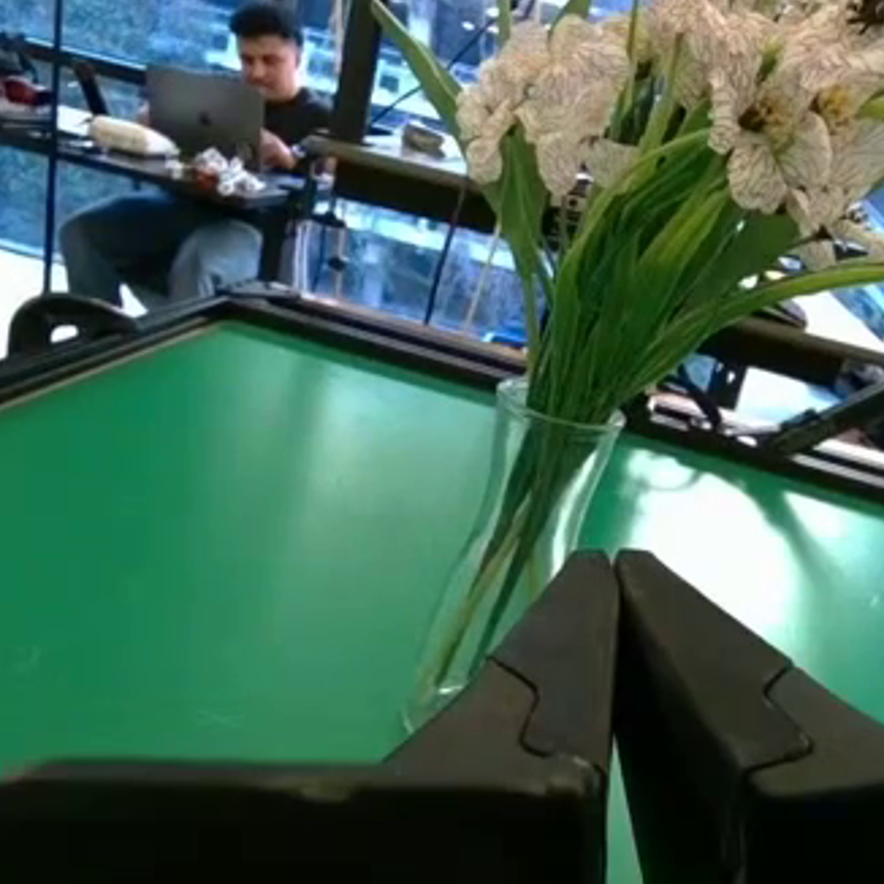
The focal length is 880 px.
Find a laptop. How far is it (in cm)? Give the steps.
Location: (204, 104)
Endpoints: (151, 108), (261, 123)
Size in the image = √((261 − 151)² + (123 − 108)²) = 111 px
Physical size ≈ 29.1 cm
Depth = focal length × physical size ÷ size in the image = 880 × 29.1 ÷ 111 = 230.7 cm
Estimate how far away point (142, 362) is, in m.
0.665
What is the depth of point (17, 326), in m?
0.639
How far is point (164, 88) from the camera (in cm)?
232.0
